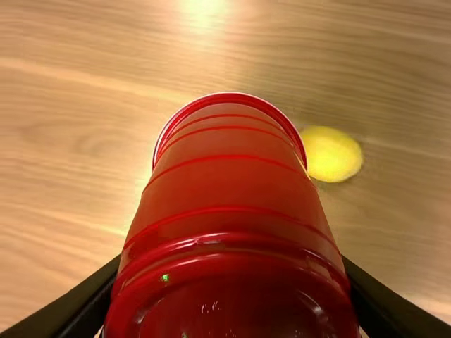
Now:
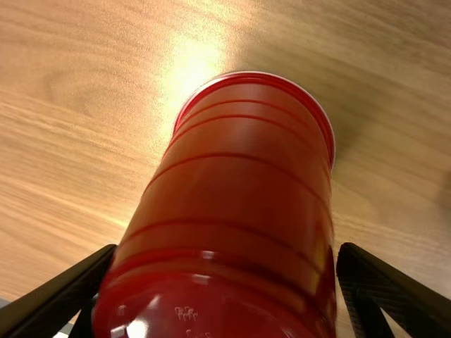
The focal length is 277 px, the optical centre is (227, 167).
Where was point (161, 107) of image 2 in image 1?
[141, 147]
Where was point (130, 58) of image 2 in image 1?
[124, 124]
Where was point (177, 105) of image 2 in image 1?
[149, 145]
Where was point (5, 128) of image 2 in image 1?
[48, 174]
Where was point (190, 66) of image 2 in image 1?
[154, 124]
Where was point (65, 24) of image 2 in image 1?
[93, 112]
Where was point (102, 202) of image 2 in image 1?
[104, 216]
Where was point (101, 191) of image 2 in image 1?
[104, 208]
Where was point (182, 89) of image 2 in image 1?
[151, 136]
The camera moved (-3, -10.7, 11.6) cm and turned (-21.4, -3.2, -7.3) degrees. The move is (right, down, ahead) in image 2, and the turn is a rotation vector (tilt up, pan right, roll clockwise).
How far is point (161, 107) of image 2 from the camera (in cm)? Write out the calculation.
Match in image 1: (141, 147)
Lens distortion: small
Without the rotation = (141, 147) rotated by (21.4, 3.2, 7.3) degrees = (160, 25)
Shift in y = 25 - 107 = -82 px
Pixels from centre = 25 - 167 = -142 px
Depth = (focal length · move down - pixels from centre · move ahead) / shift = (277 · (-10.7) - (-142) · 11.6) / (-82) = (-2963.9 - (-1647.2)) / (-82) = -1316.7 / (-82) = 16.1 cm
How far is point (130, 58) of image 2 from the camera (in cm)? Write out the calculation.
Match in image 1: (124, 124)
Lens distortion: small
Without the rotation = (124, 124) rotated by (21.4, 3.2, 7.3) degrees = (142, -6)
Shift in y = -6 - 58 = -64 px
Pixels from centre = -6 - 167 = -173 px
Depth = (focal length · move down - pixels from centre · move ahead) / shift = (277 · (-10.7) - (-173) · 11.6) / (-64) = (-2963.9 - (-2006.8)) / (-64) = -957.1 / (-64) = 15.0 cm
